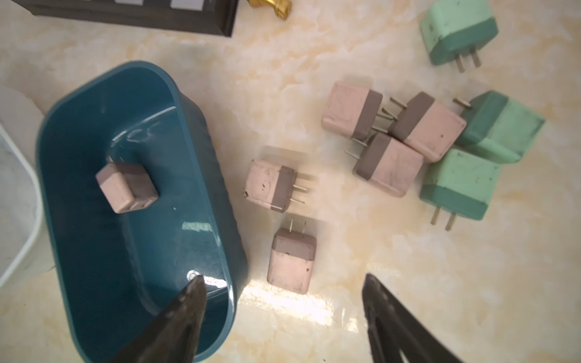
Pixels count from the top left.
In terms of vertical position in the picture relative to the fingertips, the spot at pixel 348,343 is further down.
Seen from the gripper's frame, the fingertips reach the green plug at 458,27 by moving 0.148 m right, 0.118 m up and 0.149 m forward.
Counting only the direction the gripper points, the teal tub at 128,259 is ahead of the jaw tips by 0.113 m.
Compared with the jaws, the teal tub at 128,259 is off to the left.
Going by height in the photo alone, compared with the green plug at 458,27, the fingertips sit lower.
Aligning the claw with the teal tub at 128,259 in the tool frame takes 0.190 m left and 0.102 m down.
